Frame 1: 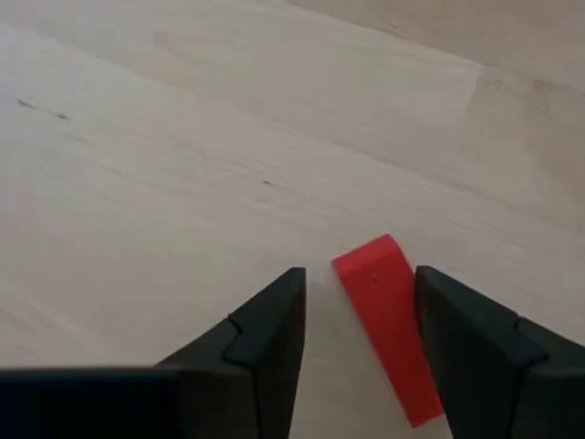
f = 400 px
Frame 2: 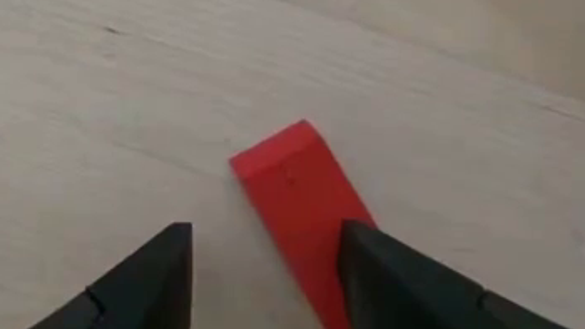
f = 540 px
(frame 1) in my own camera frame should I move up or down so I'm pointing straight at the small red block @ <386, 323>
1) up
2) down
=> 2
